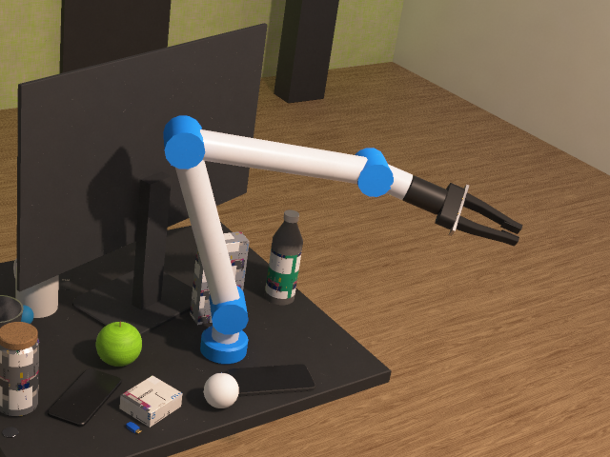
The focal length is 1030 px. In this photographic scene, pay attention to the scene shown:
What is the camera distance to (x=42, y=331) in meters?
1.88

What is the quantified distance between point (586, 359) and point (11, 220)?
6.434 ft

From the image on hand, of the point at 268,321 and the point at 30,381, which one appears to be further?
the point at 268,321

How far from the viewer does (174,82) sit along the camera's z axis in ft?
6.00

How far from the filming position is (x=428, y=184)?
1851 mm

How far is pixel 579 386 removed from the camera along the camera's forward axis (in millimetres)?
3105

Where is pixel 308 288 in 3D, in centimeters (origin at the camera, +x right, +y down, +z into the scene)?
(1.1, 19.7, 338.8)

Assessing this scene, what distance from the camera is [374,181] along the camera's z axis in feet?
6.01

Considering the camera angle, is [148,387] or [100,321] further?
[100,321]

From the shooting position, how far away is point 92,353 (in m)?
1.84

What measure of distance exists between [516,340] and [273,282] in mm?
1456

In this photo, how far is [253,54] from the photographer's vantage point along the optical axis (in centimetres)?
198.6

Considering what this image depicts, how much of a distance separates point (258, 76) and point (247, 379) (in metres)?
0.60

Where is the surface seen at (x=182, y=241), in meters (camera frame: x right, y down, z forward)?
(-0.268, 0.028, 2.244)

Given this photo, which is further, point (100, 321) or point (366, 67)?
point (366, 67)

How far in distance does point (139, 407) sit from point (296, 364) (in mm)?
329

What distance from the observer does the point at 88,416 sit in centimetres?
167.7
